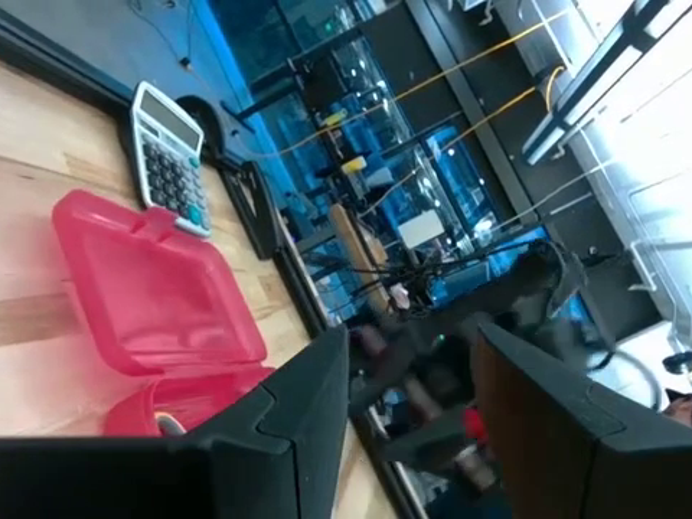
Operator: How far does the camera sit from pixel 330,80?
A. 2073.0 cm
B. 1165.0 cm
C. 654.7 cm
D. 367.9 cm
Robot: D. 367.9 cm
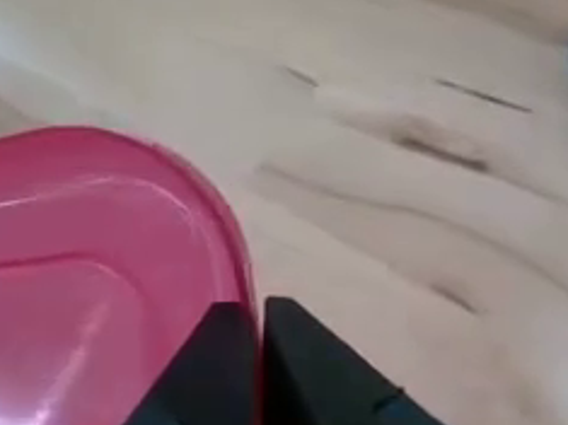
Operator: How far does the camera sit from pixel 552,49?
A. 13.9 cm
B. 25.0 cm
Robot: B. 25.0 cm
